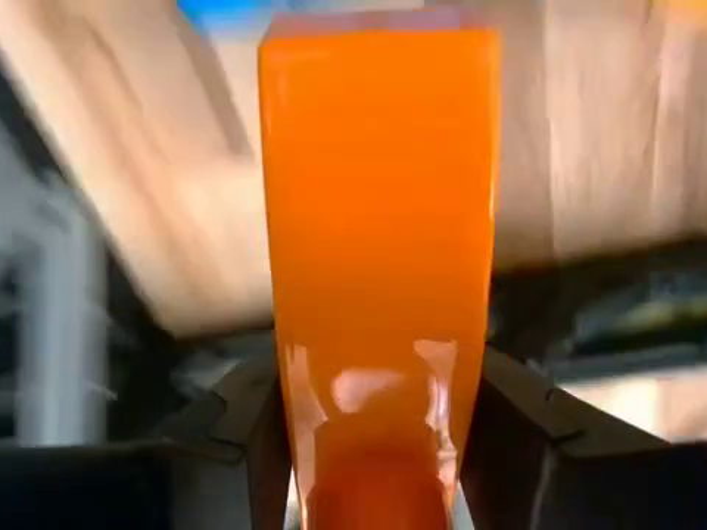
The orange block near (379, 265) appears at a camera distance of 0.07m.
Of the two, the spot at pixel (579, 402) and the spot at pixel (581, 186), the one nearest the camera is the spot at pixel (579, 402).
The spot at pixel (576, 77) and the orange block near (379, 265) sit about 0.19m from each other.
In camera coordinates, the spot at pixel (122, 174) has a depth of 0.24m.
